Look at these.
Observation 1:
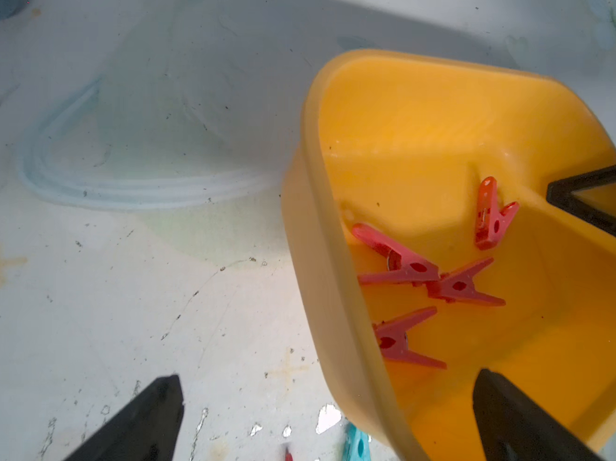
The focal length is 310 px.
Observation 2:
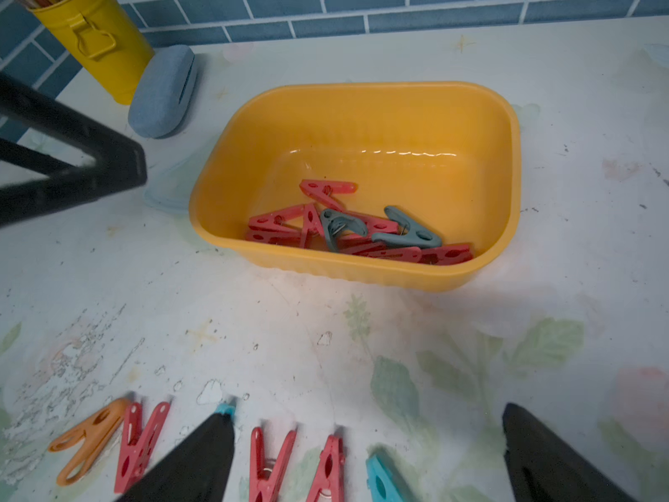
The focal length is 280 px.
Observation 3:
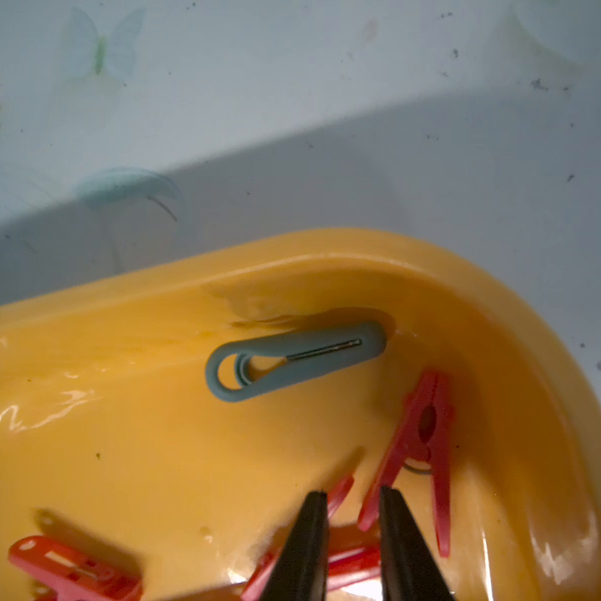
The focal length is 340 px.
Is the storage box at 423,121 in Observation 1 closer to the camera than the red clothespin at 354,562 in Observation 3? No
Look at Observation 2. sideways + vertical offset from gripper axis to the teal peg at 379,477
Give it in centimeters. 1.1 cm right, 10.8 cm down
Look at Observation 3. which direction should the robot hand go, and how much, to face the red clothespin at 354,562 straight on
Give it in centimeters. 0.3 cm right, 4.5 cm down
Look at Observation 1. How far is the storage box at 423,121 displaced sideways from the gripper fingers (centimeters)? 5.9 cm right
